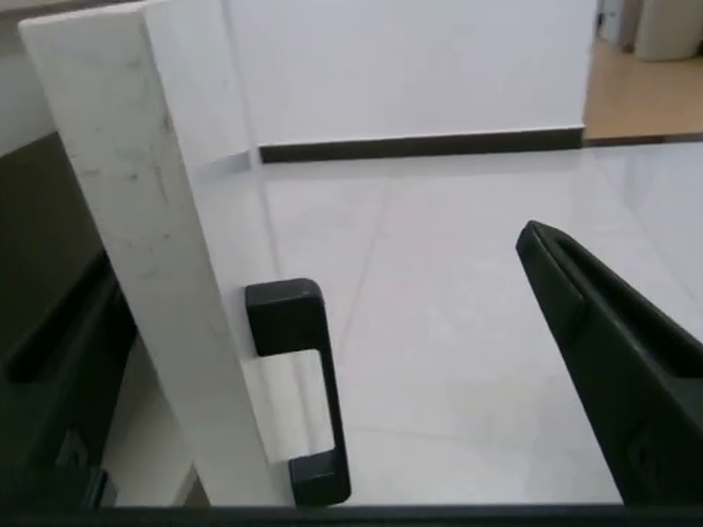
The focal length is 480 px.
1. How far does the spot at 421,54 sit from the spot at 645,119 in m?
~0.95 m
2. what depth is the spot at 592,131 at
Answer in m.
Looks like 1.78 m.
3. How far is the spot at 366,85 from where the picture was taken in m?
1.63 m or so.
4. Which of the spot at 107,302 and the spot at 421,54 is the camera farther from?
The spot at 421,54 sits farther back.
